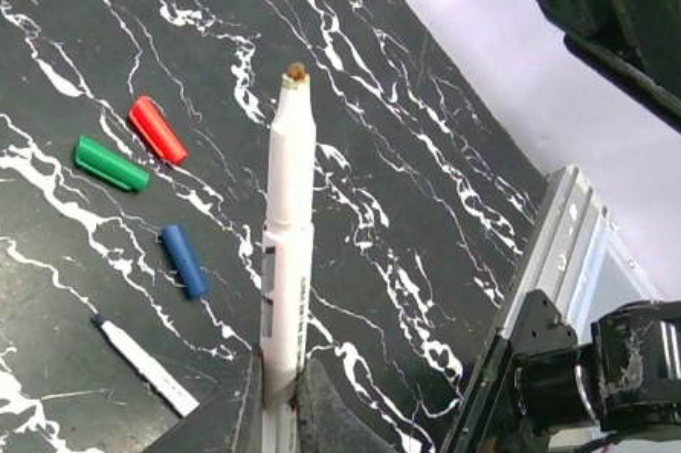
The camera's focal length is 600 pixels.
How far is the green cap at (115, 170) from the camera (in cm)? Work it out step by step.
Actual size ≈ 4.0 cm
Edge pixels: (76, 148), (144, 187)
Apparent size = √((144 − 76)² + (187 − 148)²) = 78 px
Distance = focal length × actual size / apparent size = 600 × 4.0 / 78 = 30.8 cm
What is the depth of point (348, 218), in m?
0.43
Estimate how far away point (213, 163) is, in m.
0.37
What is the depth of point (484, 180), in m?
0.55
